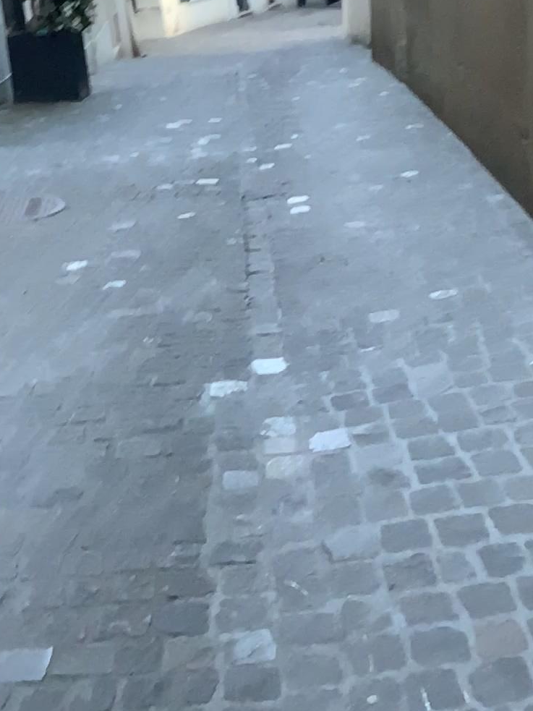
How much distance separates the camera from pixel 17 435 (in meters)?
2.99

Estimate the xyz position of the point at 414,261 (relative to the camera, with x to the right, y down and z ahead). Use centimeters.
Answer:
(52, -33, 406)

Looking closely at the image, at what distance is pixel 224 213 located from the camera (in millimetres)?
4935

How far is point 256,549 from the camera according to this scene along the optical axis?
240 cm

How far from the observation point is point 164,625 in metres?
2.17

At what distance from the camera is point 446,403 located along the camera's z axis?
294 centimetres

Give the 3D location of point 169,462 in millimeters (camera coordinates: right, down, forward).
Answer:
(-228, 252, 2796)

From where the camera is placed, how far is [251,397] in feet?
10.2

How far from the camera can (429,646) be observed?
202 cm

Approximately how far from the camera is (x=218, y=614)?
7.19ft

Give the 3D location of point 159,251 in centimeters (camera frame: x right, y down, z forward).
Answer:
(-42, -41, 451)

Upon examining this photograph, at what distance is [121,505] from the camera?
103 inches
